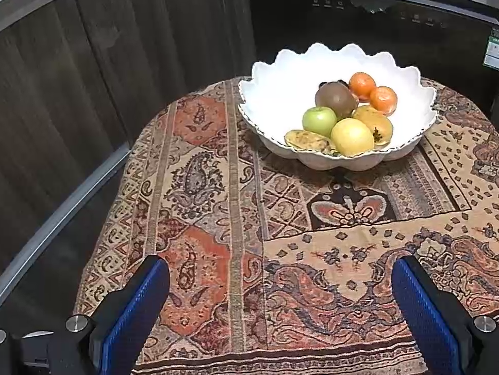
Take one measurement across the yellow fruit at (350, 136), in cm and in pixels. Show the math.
Actual span ≈ 5.1 cm
Edge pixels: (331, 143), (370, 130)
Span in the image = √((370 − 331)² + (143 − 130)²) = 41 px
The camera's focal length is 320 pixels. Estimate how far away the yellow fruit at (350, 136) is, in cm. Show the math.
Depth = focal length × actual span / span in the image = 320 × 5.1 / 41 = 39.8 cm
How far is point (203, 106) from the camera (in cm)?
54.6
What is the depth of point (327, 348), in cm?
25.4
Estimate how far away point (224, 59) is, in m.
0.762
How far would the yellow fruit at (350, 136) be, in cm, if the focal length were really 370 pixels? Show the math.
Depth = focal length × actual span / span in the image = 370 × 5.1 / 41 = 46.0 cm
